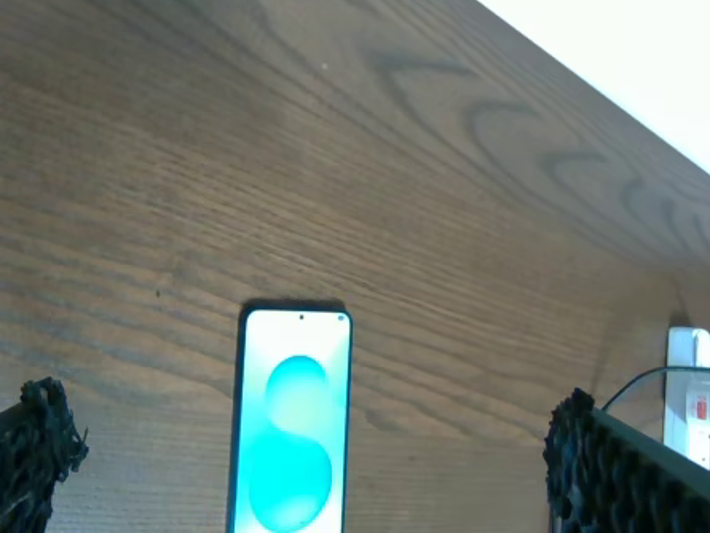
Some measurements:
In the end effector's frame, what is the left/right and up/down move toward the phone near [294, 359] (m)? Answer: left 0.009 meters and down 0.123 meters
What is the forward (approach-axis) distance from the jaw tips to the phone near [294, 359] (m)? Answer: about 0.174 meters
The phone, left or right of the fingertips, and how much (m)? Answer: left 0.009 meters
